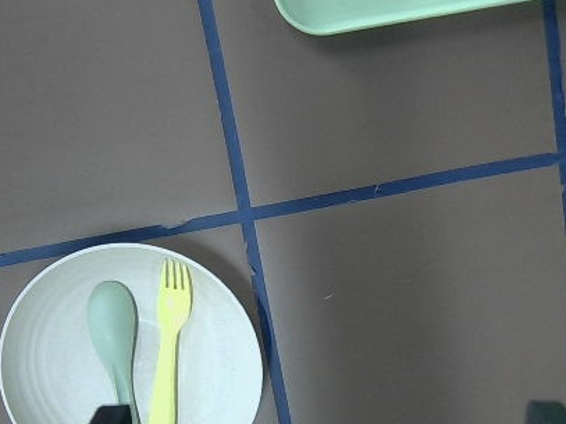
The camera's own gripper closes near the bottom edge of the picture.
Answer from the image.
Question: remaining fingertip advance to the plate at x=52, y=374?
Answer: Approximately 330 millimeters.

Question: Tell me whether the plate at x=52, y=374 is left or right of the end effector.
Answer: Hmm, left.

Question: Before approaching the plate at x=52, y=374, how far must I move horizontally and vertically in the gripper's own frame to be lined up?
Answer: Go 199 millimeters left and 121 millimeters down.

